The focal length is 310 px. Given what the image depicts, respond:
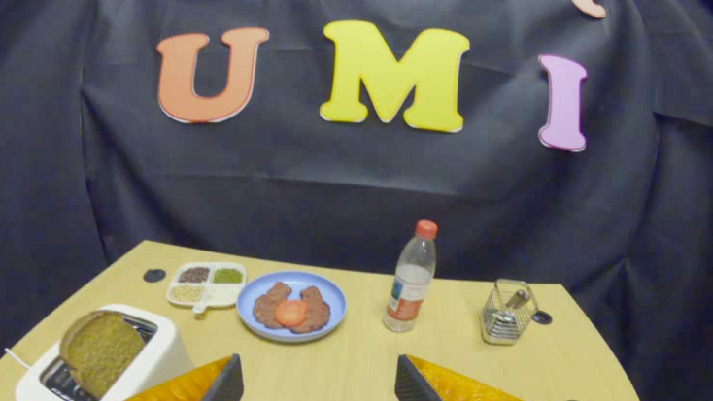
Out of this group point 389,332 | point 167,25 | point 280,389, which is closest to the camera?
point 280,389

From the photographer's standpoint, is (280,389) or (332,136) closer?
(280,389)

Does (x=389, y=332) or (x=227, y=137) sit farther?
(x=227, y=137)

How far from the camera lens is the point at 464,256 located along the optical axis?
854mm

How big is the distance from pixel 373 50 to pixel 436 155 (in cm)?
35.0

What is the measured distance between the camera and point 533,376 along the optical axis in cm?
39.1

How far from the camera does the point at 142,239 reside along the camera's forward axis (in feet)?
2.620

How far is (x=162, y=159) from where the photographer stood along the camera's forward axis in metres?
0.750

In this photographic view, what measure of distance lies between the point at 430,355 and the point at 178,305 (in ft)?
1.585

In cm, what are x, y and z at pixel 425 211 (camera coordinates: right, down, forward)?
(18.5, 3.0, 81.7)

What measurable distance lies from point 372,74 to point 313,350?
2.328ft

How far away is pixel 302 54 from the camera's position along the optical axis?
71.6 cm

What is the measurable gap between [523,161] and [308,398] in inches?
31.33

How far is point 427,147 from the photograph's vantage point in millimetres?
777

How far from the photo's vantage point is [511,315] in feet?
1.543

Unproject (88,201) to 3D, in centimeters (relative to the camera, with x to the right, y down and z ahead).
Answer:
(-81.8, -2.1, 70.2)

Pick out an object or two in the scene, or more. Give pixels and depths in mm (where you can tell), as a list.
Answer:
- small wire basket (508, 311)
- wooden bench (355, 362): 433 mm
- white toaster (160, 354): 219 mm
- water bottle (411, 279)
- tomato slice (289, 306): 522 mm

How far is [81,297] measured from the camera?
42.8cm
